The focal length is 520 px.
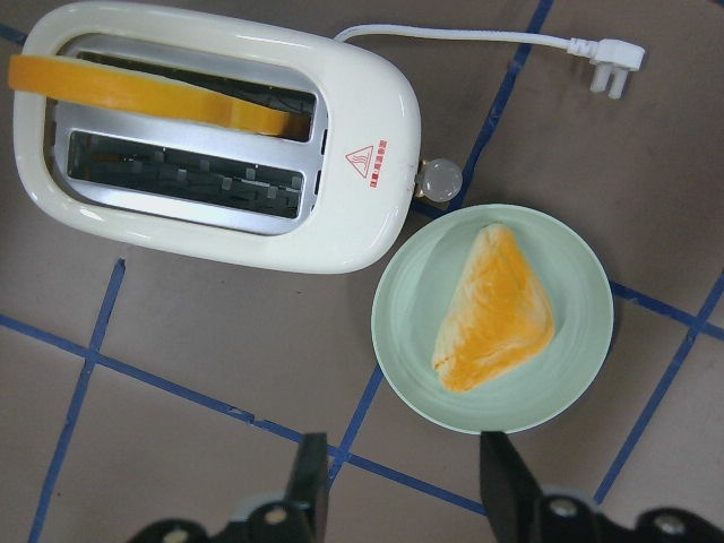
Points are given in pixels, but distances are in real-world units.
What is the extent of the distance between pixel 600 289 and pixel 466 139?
0.16m

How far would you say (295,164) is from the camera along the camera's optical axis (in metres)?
0.29

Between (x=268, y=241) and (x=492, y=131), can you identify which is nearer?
(x=268, y=241)

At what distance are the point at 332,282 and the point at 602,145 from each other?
0.25 meters

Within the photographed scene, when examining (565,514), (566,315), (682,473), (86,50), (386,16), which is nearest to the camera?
(565,514)

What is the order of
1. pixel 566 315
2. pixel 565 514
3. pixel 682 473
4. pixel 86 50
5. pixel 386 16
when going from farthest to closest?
pixel 682 473
pixel 566 315
pixel 386 16
pixel 86 50
pixel 565 514

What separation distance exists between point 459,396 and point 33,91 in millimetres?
375

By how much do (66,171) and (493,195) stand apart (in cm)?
30.7

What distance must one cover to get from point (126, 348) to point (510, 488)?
42.6cm

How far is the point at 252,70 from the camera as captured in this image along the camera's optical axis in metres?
0.28

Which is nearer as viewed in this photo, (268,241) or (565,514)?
(565,514)

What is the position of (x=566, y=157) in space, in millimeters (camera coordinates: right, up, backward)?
(161, 90, -425)

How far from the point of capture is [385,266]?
17.57 inches

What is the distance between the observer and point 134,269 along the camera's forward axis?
45.5 cm

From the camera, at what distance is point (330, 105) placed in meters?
0.28

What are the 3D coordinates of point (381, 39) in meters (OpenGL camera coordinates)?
(0.011, 0.181, -0.413)

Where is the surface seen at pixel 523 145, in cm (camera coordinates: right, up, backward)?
(12.6, 10.0, -42.4)

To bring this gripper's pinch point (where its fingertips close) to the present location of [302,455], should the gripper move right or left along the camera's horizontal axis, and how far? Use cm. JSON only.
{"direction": "left", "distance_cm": 2.9}

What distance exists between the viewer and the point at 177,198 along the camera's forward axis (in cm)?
29.2

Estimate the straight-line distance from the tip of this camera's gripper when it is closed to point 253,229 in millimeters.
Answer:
172

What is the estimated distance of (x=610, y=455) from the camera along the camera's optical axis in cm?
47.1

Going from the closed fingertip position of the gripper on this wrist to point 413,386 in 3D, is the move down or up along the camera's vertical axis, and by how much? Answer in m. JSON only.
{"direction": "down", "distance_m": 0.042}

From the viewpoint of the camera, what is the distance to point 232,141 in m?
0.28

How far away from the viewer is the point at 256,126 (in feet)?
0.85

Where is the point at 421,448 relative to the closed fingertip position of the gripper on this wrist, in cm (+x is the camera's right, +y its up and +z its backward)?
(3.8, -10.4, -31.6)

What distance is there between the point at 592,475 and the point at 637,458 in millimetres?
43

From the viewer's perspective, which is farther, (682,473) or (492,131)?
(682,473)
